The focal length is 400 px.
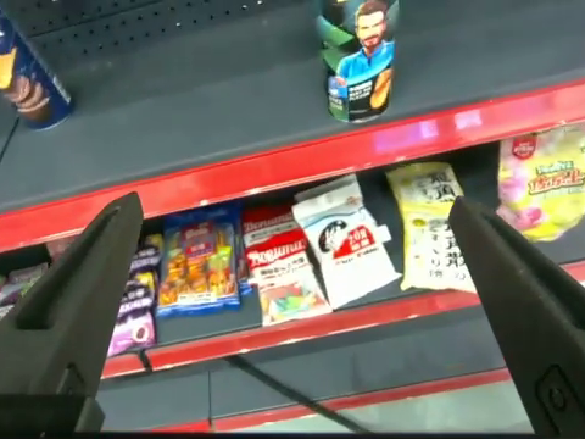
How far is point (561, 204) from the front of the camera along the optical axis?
0.686 metres

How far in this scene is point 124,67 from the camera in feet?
1.790

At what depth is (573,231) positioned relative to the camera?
0.742 m

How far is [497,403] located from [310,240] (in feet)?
2.335

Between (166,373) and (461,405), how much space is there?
783mm

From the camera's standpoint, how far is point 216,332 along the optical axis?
2.329ft

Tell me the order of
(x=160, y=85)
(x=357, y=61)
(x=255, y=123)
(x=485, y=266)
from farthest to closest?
(x=160, y=85)
(x=255, y=123)
(x=357, y=61)
(x=485, y=266)

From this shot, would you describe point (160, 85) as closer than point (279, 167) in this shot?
No

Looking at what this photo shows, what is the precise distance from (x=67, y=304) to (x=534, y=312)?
10.1 cm

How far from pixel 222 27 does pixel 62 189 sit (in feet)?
1.074

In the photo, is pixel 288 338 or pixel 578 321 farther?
pixel 288 338

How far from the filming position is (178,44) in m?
0.558

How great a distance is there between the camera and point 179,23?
1.865ft

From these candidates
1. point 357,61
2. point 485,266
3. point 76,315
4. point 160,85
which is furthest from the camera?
point 160,85

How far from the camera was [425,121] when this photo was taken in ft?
1.258

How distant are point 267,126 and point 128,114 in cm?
18.6

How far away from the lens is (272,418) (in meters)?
1.007

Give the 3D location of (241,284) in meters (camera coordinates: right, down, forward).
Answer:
(-0.097, 0.125, 0.752)

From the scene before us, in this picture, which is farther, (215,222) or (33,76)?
(215,222)

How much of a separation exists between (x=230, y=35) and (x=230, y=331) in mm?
482

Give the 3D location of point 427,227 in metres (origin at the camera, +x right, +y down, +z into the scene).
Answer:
(0.250, 0.016, 0.760)

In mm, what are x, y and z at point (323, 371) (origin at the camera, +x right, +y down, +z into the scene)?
(79, 394, 1030)

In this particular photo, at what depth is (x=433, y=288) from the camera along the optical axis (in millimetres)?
693
